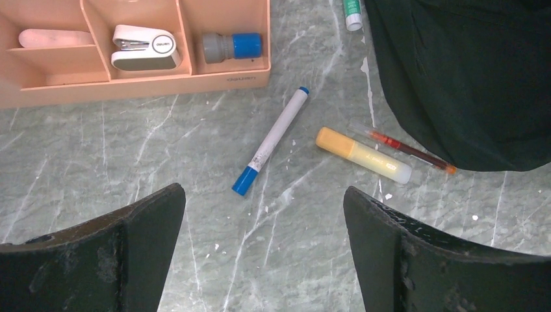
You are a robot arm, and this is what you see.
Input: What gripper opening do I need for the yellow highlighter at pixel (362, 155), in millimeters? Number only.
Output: 24
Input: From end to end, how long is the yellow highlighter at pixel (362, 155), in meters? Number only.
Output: 0.120
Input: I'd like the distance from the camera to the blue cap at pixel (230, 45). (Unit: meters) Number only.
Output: 0.308
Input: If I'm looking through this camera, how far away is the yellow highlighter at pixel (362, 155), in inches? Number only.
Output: 12.6
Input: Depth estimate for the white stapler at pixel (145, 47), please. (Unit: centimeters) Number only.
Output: 27.6
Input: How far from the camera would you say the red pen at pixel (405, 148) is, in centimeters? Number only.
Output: 33.4
